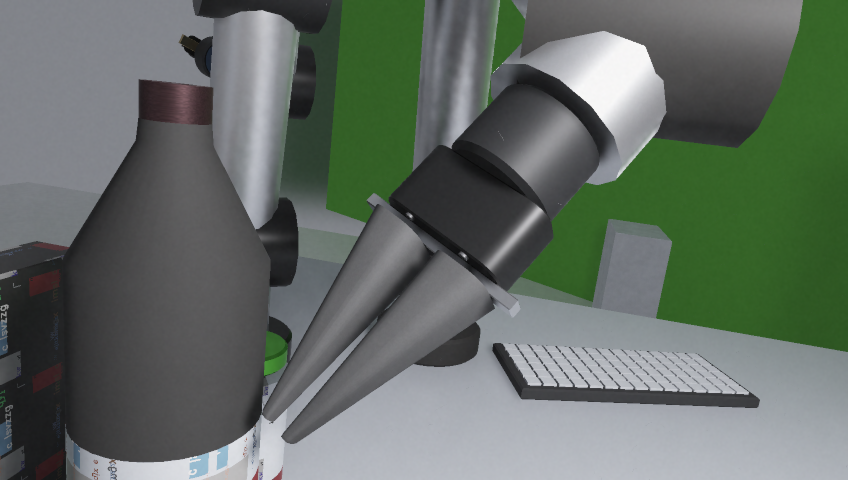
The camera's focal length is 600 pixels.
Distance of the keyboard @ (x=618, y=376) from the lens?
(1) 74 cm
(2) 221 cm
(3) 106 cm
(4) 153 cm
(1)
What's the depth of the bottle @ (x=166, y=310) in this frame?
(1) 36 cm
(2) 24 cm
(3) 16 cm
(2)
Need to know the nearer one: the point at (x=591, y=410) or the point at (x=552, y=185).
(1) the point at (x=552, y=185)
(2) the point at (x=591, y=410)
(1)
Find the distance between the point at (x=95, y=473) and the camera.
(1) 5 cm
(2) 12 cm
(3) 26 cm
(3)
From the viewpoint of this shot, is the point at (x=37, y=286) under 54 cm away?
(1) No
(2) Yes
(2)
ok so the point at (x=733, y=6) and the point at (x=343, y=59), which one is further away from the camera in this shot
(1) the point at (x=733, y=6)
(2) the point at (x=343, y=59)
(2)
